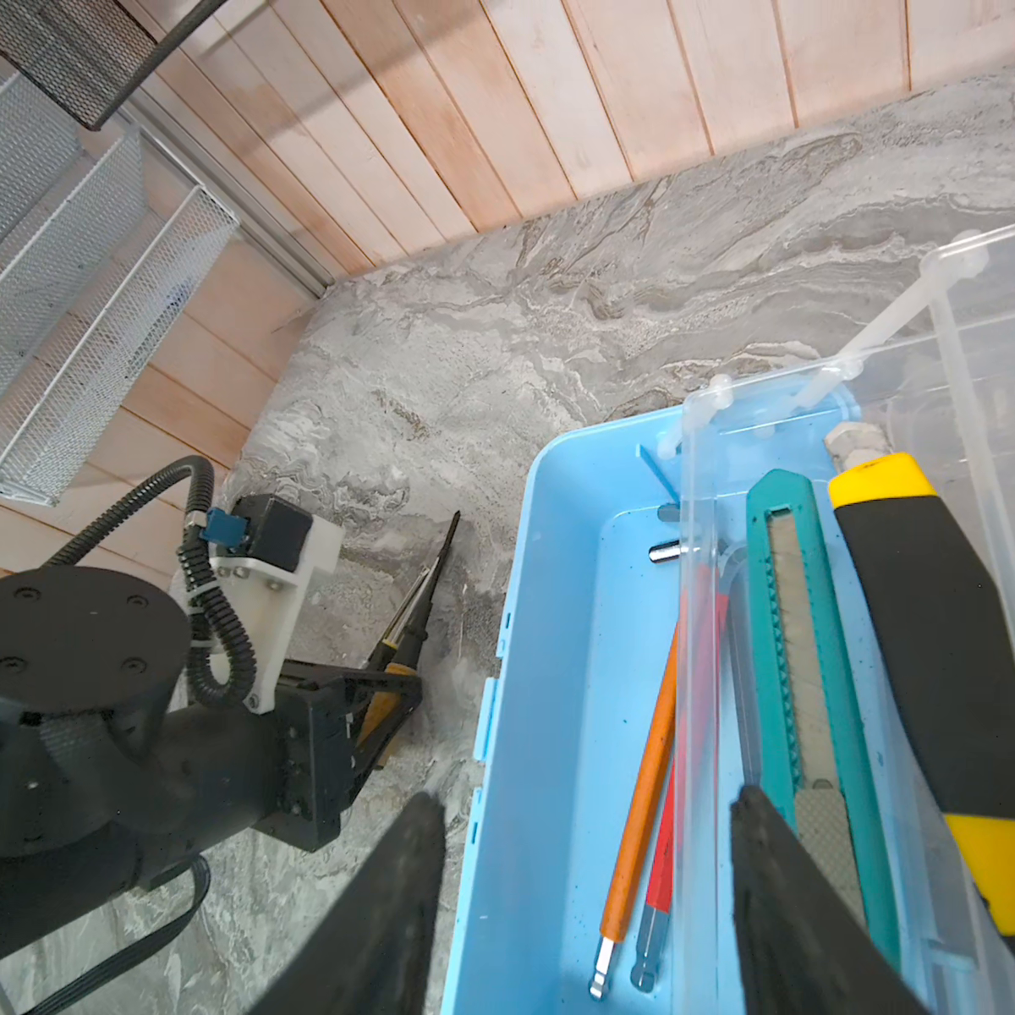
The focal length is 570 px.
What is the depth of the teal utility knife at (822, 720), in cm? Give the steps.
Actual size: about 2.9 cm
Edges: (759, 734), (859, 713)
Apparent size = sqrt((859 - 759)^2 + (734 - 713)^2) = 102 px
Depth = focal length * actual size / apparent size = 570 * 2.9 / 102 = 16.2 cm
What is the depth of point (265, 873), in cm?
36.1
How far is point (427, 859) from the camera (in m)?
0.083
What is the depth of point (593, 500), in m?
0.324
